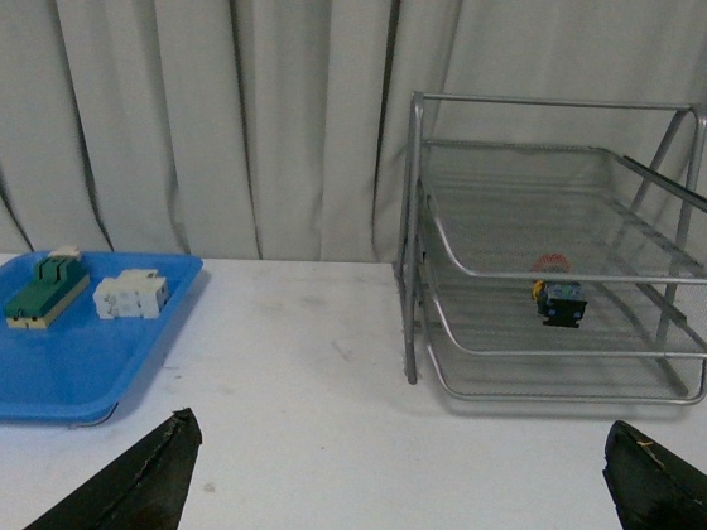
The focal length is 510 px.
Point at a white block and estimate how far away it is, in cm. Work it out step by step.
Location: (131, 297)
Endpoints: (94, 294), (168, 294)
Size in the image = 168 − 94 = 74 px
Actual size ≈ 8.3 cm
Depth = focal length × actual size / size in the image = 510 × 8.3 / 74 = 57.2 cm
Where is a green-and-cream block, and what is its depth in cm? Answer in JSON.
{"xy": [47, 290], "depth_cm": 60.3}
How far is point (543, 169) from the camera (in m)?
0.659
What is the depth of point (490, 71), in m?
0.597
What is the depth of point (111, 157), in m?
0.654
